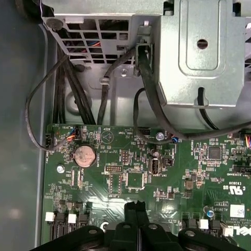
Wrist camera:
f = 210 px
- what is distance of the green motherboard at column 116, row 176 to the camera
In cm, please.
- 19.8 cm
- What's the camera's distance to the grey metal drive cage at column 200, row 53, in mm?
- 122 mm
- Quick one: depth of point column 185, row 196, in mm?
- 198 mm
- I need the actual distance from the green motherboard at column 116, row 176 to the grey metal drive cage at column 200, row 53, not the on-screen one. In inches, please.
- 5.0 in
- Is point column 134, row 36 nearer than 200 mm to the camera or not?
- Yes
